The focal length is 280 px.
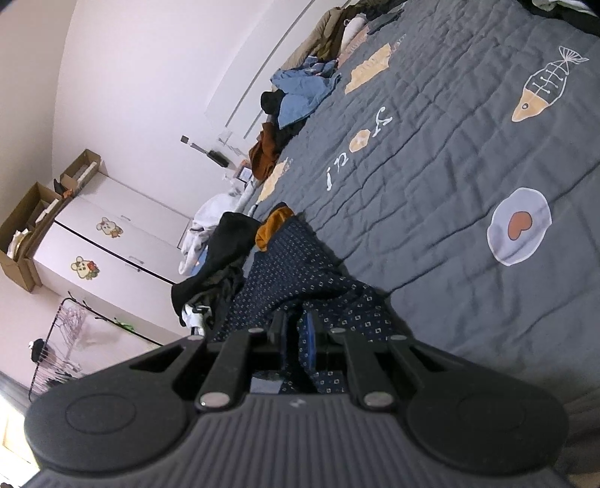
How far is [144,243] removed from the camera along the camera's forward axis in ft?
7.357

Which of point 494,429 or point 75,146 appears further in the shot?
point 75,146

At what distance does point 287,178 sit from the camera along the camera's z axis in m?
0.864

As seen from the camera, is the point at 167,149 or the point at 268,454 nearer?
the point at 268,454

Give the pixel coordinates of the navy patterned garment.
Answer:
(300, 270)

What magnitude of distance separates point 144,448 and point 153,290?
237.3cm

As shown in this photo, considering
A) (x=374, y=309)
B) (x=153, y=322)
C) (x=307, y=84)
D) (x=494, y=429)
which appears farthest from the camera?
(x=153, y=322)

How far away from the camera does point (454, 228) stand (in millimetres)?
241

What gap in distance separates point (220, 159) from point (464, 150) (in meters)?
2.151

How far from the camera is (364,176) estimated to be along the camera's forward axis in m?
0.444

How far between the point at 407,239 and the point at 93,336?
2634 mm

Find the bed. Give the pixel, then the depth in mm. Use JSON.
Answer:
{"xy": [450, 150], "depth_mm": 284}

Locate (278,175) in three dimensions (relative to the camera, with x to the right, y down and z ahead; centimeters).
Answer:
(-6.6, -27.9, 100.7)

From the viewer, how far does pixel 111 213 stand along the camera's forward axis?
2.168m

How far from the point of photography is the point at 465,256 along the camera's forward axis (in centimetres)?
21.9

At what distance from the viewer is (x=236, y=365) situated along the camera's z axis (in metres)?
0.071

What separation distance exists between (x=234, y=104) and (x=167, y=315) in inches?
67.35

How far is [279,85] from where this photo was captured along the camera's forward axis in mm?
1149

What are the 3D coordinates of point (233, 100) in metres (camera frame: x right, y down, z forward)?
(-0.443, -1.053, 1.716)
